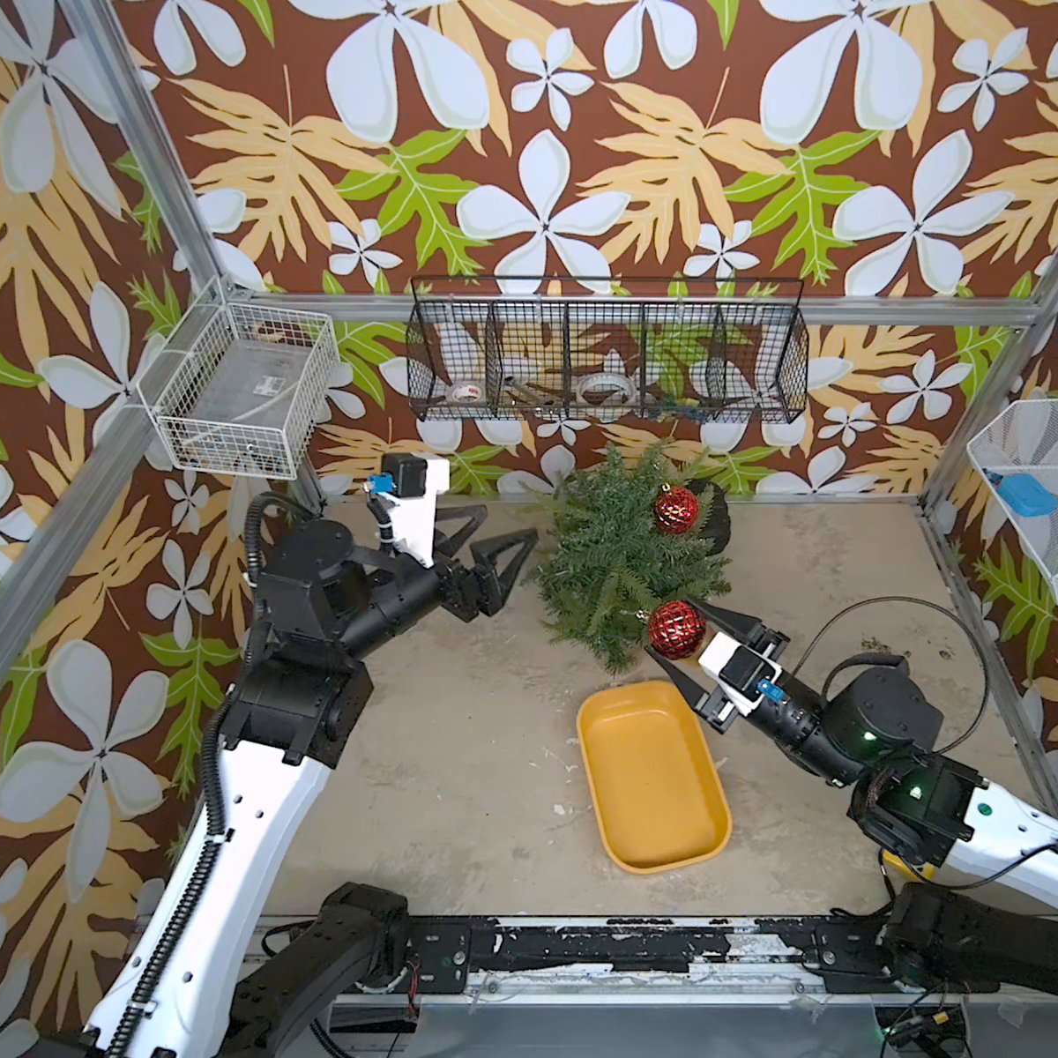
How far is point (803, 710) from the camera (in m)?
0.544
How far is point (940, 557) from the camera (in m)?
1.182
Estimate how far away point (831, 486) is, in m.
1.252
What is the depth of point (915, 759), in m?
0.462
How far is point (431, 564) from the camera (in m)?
0.544
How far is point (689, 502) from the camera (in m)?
0.731
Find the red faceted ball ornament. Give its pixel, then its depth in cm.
(676, 510), 72.5 cm
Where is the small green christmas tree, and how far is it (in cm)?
(630, 520), 75.2 cm
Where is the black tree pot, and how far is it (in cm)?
(718, 516), 113.6 cm
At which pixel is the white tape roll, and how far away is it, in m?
(600, 385), 1.005 m
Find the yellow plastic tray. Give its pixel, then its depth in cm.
(634, 740), 91.6 cm
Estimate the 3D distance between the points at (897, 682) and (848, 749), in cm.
6.4
